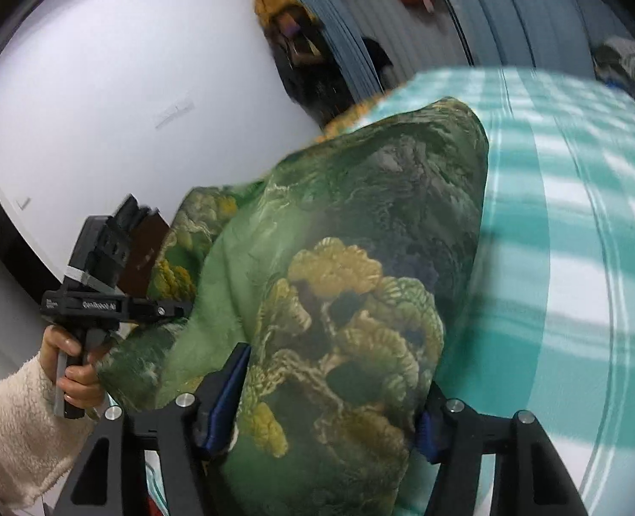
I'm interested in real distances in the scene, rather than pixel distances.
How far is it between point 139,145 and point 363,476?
1.872 meters

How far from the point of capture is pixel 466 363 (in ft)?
0.517

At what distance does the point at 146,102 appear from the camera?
124.5 cm

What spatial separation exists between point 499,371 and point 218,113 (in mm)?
2012

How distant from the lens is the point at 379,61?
2.114 metres

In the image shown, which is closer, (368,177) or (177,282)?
(368,177)

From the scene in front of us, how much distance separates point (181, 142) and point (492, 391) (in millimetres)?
1905

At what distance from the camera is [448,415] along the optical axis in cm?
6.5

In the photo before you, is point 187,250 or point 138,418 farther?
point 187,250

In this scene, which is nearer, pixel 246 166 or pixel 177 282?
pixel 177 282

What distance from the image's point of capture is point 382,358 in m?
0.072

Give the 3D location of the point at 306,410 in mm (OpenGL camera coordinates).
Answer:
(-3, -44, -66)

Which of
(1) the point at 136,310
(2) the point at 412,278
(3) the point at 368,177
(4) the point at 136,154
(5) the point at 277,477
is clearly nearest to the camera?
(5) the point at 277,477

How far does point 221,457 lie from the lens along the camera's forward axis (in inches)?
2.48

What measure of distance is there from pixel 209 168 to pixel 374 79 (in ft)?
5.400

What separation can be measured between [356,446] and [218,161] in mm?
1944

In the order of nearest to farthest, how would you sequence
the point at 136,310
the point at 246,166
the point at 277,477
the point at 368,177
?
the point at 277,477 < the point at 368,177 < the point at 136,310 < the point at 246,166

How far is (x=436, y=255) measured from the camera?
9.1cm

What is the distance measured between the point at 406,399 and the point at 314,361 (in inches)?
1.24

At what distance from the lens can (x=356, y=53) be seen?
5.735ft

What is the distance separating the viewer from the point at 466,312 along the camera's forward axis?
188 mm

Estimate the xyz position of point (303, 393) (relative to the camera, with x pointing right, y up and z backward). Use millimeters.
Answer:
(-4, -39, -69)

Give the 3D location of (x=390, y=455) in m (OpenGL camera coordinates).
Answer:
(0.022, -0.060, -0.061)
